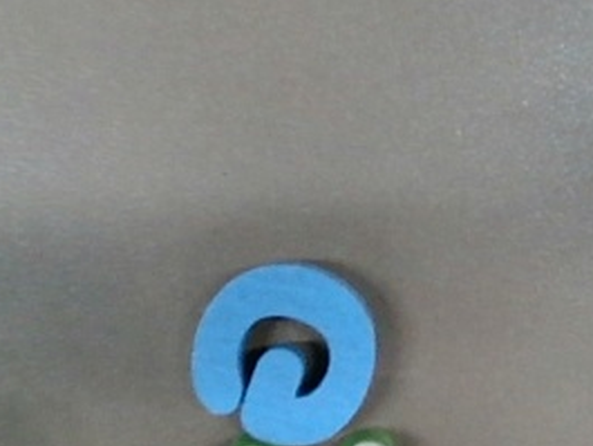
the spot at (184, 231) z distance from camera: 15.9cm
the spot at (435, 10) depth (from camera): 15.1cm
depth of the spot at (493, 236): 15.1cm
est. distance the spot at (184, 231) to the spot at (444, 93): 5.3cm
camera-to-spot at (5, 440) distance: 16.6cm
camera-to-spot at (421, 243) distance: 15.3cm
